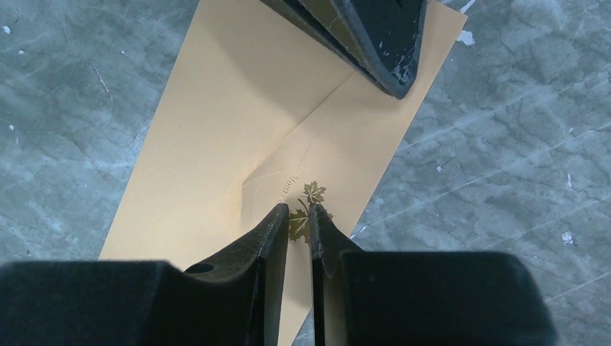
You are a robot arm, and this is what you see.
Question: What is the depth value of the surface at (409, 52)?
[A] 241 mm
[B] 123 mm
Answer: B

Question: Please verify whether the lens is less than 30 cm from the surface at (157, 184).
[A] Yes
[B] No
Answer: A

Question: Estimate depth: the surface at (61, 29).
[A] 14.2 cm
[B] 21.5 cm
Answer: A

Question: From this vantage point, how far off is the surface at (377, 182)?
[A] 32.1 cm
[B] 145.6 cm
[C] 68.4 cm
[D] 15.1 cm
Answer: D

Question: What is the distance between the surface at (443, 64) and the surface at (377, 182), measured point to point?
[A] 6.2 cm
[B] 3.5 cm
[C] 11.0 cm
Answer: A

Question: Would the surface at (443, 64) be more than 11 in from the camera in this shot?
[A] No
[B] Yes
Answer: A

